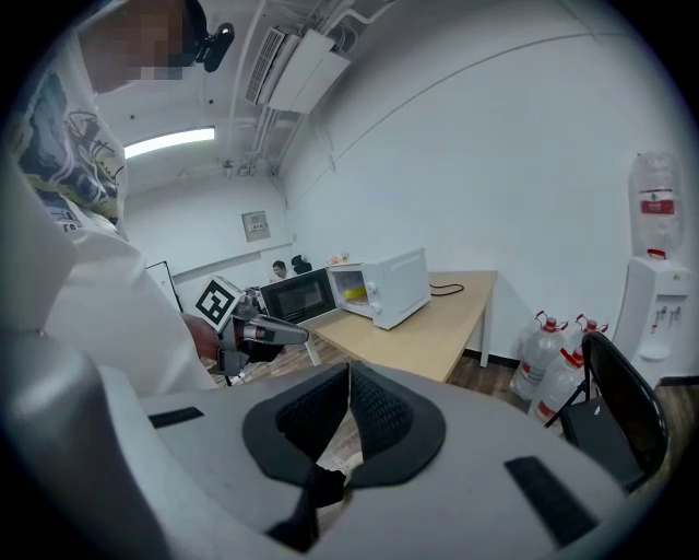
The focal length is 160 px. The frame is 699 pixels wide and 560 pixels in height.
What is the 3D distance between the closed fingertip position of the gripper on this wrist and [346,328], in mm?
585

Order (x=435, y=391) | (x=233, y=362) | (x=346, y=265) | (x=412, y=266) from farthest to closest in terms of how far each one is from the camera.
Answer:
(x=346, y=265) > (x=412, y=266) > (x=233, y=362) > (x=435, y=391)

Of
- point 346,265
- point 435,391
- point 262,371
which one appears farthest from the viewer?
point 262,371

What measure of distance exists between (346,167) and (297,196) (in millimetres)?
1446

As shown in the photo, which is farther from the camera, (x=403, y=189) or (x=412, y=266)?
(x=403, y=189)

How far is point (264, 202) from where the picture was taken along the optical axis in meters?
3.012

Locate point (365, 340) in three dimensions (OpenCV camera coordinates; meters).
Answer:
(0.050, 0.207, 0.552)

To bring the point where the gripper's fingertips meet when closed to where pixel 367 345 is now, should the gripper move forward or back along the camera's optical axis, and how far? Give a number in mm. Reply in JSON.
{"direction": "forward", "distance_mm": 417}

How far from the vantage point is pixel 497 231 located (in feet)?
2.580

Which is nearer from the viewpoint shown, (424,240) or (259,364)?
(424,240)

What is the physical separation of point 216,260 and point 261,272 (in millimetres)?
886

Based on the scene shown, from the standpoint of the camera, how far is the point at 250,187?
281.0 centimetres

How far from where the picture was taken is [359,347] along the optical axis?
519 millimetres

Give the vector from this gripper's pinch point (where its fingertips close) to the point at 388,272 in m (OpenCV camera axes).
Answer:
(0.132, -0.081, 0.436)

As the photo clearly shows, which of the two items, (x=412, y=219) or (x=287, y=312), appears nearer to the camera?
(x=287, y=312)

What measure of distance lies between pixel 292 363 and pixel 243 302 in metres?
1.808

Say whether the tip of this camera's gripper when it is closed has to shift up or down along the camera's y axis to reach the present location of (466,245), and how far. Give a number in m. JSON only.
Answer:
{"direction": "up", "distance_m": 0.293}

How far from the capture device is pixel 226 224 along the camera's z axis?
8.540 feet

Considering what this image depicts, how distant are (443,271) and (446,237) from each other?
251mm

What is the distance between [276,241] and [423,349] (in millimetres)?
3464

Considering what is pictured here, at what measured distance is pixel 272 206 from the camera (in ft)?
10.220

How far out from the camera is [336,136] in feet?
5.128

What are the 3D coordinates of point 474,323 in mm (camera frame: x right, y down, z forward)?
(406, 138, 460)

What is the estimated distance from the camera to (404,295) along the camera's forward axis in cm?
59.0

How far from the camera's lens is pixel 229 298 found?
209 mm

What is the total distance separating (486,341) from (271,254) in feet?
11.729

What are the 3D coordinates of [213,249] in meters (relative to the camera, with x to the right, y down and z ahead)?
(-2.516, -0.572, 2.483)
